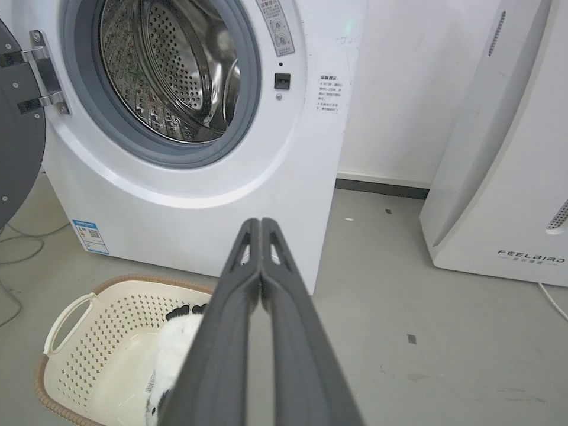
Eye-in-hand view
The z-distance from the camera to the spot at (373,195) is 41.6 in.
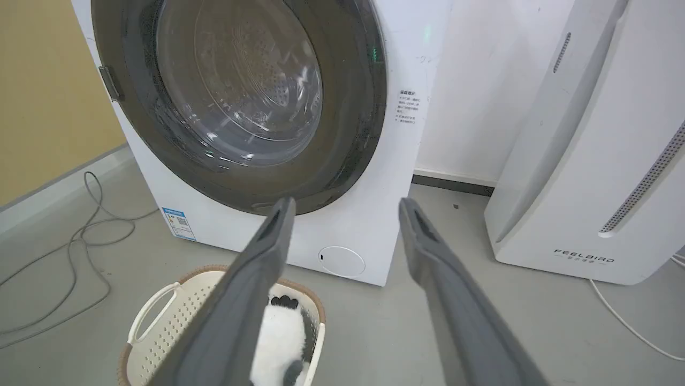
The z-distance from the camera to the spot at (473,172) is 37.1 in.
